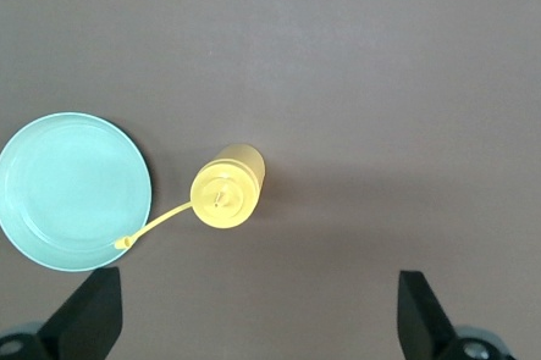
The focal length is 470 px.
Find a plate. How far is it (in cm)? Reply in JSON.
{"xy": [70, 175], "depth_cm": 59.7}
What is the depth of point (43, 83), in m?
0.600
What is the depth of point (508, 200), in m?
0.598
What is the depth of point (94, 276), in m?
0.141
